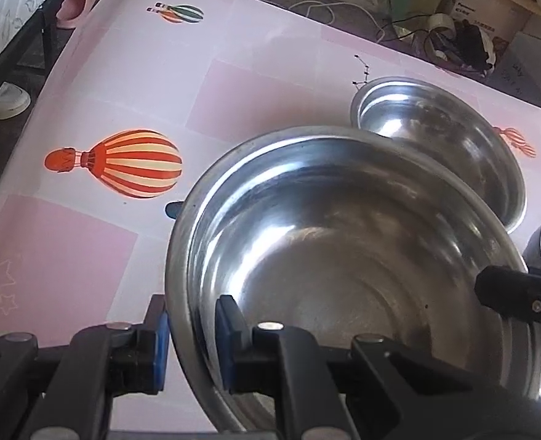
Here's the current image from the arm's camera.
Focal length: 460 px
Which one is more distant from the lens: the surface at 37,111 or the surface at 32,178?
surface at 37,111
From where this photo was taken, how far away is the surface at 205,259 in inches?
6.6
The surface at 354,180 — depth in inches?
8.1
